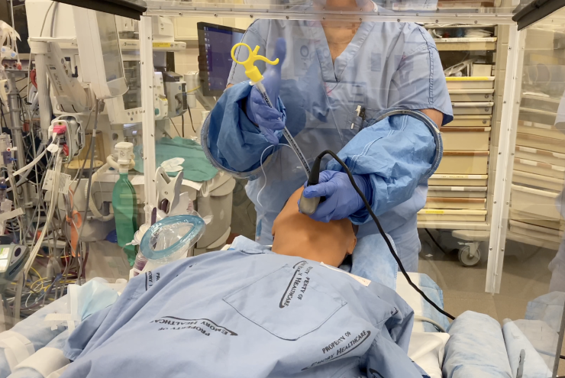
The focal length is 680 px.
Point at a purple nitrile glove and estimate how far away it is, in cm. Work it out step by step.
Location: (272, 88)
Edges: (266, 139), (279, 38)
Size in the image = sqrt((279 - 266)**2 + (139 - 38)**2) = 102 px
Actual size ~ 22.0 cm
Distance from the camera = focal length * actual size / size in the image = 680 * 22.0 / 102 = 146.7 cm
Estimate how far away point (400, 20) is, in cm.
160.4
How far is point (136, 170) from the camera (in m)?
1.874
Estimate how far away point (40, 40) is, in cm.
191.3
